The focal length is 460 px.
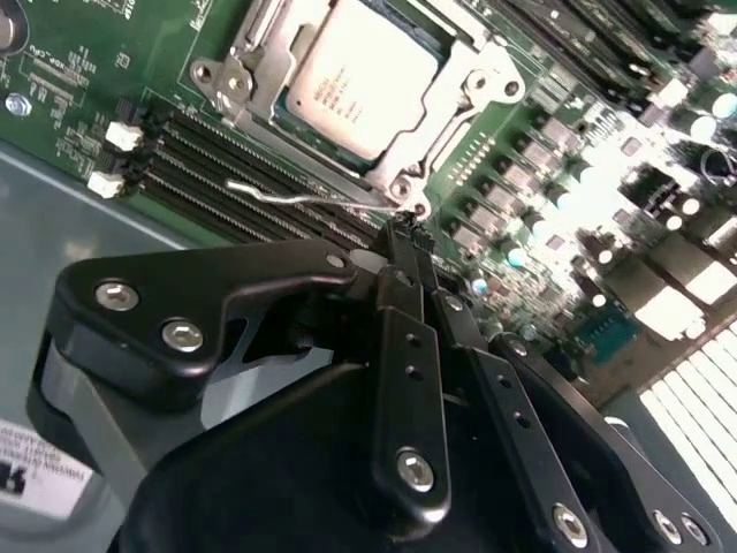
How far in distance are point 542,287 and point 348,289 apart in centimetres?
12.8

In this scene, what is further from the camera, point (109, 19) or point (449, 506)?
point (109, 19)

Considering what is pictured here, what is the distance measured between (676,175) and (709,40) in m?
0.051

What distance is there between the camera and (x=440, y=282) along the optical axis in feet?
0.653

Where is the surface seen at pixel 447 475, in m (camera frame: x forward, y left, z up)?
(0.065, -0.011, -0.029)

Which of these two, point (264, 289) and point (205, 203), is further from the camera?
point (205, 203)

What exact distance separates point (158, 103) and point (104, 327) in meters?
0.123

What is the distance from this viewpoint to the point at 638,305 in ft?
0.593

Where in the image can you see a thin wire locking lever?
[276, 199]

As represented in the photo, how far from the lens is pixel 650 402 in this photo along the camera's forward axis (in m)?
0.185

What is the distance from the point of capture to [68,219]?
0.534 feet

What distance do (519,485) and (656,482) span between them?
3.9 cm

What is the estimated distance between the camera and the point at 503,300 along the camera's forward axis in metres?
0.210

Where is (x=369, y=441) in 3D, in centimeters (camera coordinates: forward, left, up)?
(6.6, 0.0, -2.4)

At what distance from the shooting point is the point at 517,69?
160mm

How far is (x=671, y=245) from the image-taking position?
0.189m

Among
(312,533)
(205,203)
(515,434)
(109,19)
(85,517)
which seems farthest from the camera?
(205,203)

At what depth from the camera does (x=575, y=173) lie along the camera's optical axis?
0.177 m

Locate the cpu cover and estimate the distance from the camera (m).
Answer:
(260, 46), 0.151 m
